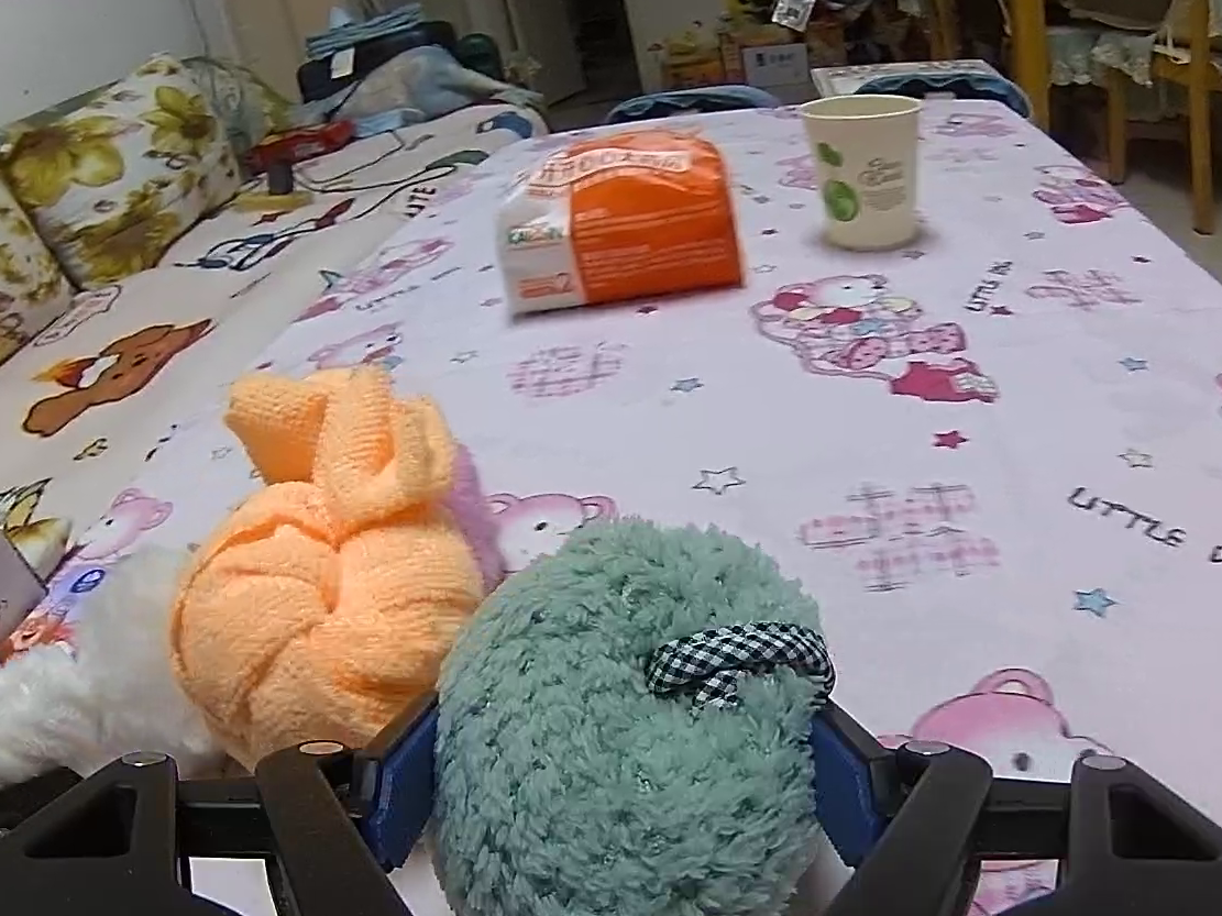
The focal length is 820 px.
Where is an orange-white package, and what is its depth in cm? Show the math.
Location: (623, 222)
Opposite edges: (497, 233), (733, 201)
Apparent size = √((733 − 497)² + (233 − 201)²) = 238 px
True size ≈ 10.8 cm
Distance = focal length × true size / apparent size = 820 × 10.8 / 238 = 37.2 cm
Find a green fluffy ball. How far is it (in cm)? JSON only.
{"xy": [623, 728], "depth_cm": 10.5}
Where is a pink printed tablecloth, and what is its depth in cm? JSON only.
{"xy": [1107, 475], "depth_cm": 21.5}
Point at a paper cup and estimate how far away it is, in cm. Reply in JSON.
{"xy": [865, 167], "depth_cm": 35.7}
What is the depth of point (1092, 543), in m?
0.20
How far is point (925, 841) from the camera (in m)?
0.07
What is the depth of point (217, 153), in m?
1.24
